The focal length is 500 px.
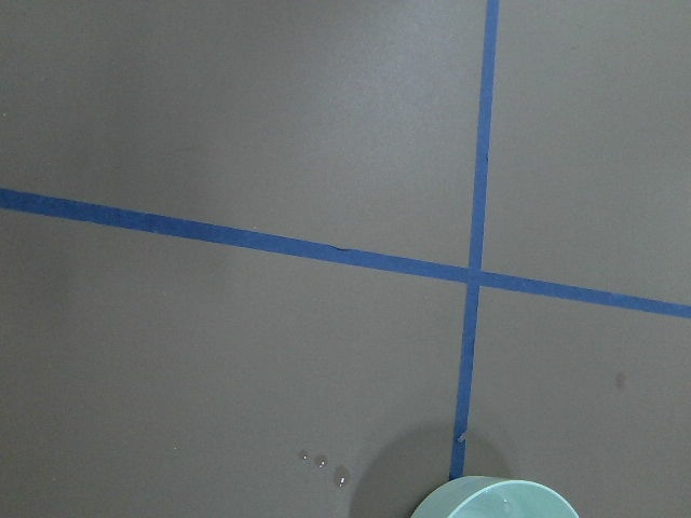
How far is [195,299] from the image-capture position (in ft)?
0.912

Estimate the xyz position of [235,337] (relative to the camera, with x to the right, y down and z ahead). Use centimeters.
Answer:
(-6.2, 4.3, 28.4)

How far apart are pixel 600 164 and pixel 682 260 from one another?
4.25 inches

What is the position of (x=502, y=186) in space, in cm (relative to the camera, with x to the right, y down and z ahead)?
(10.9, -5.2, 34.7)

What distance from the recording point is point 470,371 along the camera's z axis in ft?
1.083

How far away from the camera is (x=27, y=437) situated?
24.8cm

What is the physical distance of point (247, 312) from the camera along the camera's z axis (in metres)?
0.286

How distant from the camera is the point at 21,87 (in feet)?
0.842

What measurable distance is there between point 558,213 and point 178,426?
289 mm

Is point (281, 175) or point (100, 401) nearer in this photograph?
point (100, 401)

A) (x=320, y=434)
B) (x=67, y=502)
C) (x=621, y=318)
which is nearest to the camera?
(x=67, y=502)

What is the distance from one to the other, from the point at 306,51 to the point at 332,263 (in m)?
0.132

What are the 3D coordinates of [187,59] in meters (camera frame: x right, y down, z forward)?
(-0.090, -0.114, 0.284)

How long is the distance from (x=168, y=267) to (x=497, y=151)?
0.751 ft

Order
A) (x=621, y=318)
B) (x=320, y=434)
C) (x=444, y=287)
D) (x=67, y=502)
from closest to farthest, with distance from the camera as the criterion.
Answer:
(x=67, y=502) < (x=320, y=434) < (x=444, y=287) < (x=621, y=318)

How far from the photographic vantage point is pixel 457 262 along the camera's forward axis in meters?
0.332

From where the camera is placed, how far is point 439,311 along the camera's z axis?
326 millimetres

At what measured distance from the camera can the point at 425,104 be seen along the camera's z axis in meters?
0.332

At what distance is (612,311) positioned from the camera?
37.2cm

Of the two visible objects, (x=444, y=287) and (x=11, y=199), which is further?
(x=444, y=287)

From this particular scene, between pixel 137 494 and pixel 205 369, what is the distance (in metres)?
0.072

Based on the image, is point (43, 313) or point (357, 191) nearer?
point (43, 313)

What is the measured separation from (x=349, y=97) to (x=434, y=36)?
0.259ft
